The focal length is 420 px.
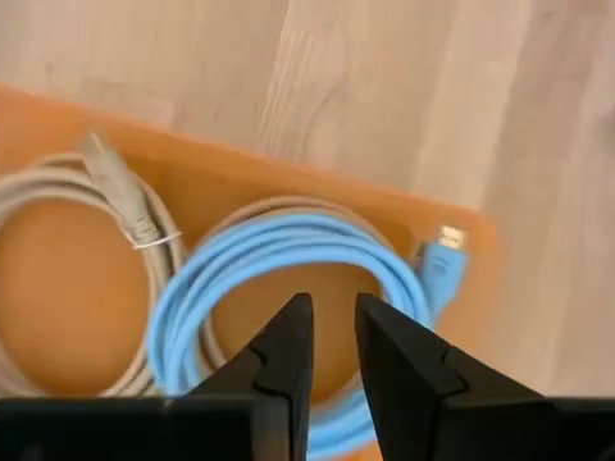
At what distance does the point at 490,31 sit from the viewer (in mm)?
242

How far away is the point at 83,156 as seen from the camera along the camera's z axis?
18.6cm

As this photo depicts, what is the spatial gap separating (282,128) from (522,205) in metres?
0.152

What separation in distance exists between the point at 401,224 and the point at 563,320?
0.126 meters

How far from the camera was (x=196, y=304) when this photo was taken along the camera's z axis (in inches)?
7.28

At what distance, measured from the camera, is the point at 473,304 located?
254mm

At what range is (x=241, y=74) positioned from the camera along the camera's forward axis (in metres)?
0.221

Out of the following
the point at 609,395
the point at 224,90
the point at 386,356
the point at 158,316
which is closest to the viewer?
the point at 386,356

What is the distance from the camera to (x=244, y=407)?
0.035 meters

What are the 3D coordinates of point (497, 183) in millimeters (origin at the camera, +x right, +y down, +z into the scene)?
(113, -28, 251)

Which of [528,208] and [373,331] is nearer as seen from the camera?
[373,331]

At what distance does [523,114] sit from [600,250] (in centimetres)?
10.0

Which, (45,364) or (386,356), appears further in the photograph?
(45,364)

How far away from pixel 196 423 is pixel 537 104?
10.88 inches

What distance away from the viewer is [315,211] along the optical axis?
7.72 inches

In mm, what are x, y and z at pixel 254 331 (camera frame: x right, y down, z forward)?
(-30, 56, 230)

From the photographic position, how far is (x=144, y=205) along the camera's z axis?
0.192 meters

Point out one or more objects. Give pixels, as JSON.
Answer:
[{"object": "light-blue USB cable", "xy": [304, 277]}, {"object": "whitish coiled cable", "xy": [22, 282]}]
